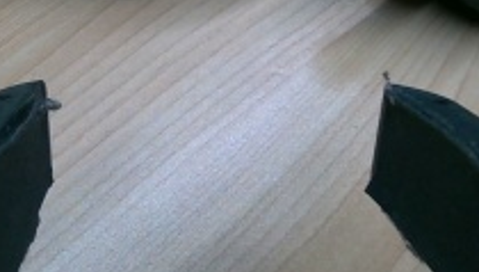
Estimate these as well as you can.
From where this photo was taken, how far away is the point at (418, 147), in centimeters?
9.0 centimeters

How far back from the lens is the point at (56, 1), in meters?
0.190 meters

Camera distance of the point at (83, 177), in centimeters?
14.9 centimeters

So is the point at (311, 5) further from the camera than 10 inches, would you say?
no

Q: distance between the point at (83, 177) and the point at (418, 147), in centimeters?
9.8 centimeters

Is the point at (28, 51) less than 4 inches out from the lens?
no

